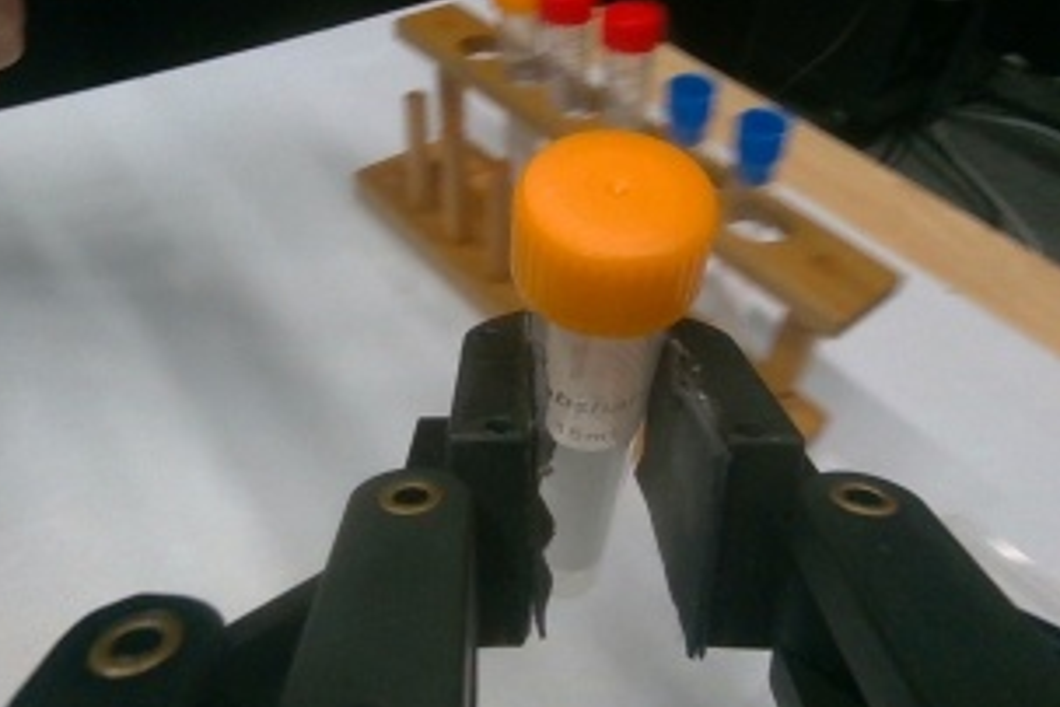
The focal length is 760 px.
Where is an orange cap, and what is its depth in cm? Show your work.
Location: (613, 204)
Edge pixels: (613, 131), (613, 334)
Size in the image = 334 − 131 = 203 px
Actual size ≈ 1.8 cm
Depth = focal length × actual size / size in the image = 760 × 1.8 / 203 = 6.7 cm
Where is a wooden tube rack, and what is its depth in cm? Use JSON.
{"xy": [823, 278], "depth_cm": 23.2}
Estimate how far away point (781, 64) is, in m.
1.469
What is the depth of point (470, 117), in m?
0.442
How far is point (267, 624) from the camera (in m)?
0.065
